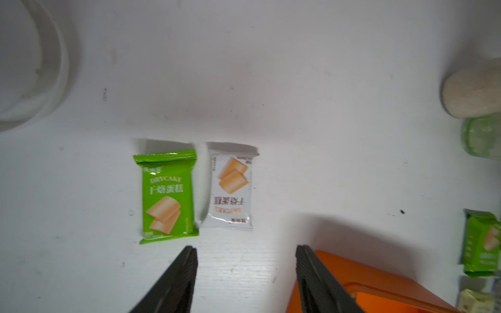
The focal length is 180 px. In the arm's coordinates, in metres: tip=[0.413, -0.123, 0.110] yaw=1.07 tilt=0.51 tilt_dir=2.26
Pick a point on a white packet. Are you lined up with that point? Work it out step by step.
White packet: pixel (228, 213)
Where the gripper would land: (231, 206)
Offset right in the picture ≈ -0.003 m
Offset up in the picture ≈ -0.006 m
Picture right, in the arm's axes = (cos(yaw), sin(yaw)) = (cos(1.07), sin(1.07)) = (0.480, 0.877)
Picture up, in the arm's axes = (-sin(yaw), cos(yaw)) = (-0.877, 0.480)
Move = offset right · picture right + offset up · picture up = -0.003 · (0.480, 0.877) + (-0.006) · (-0.877, 0.480) = (0.004, -0.006) m
Target = tip + move = (0.413, -0.123) + (0.004, -0.006) = (0.417, -0.129) m
Length of the move = √(0.004² + (-0.006)²) = 0.007 m
Lined up (within 0.02 m)? 0.007 < 0.02, so yes
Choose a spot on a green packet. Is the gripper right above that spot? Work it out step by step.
Green packet: pixel (167, 194)
Where the gripper would land: (231, 206)
Offset right in the picture ≈ -0.061 m
Offset up in the picture ≈ 0.013 m
Picture right, in the arm's axes = (cos(yaw), sin(yaw)) = (cos(1.07), sin(1.07)) = (0.480, 0.877)
Picture up, in the arm's axes = (-sin(yaw), cos(yaw)) = (-0.877, 0.480)
Move = offset right · picture right + offset up · picture up = -0.061 · (0.480, 0.877) + 0.013 · (-0.877, 0.480) = (-0.041, -0.047) m
Target = tip + move = (0.413, -0.123) + (-0.041, -0.047) = (0.372, -0.170) m
Length of the move = √((-0.041)² + (-0.047)²) = 0.062 m
Lined up (within 0.02 m)? 0.062 ≥ 0.02, so no
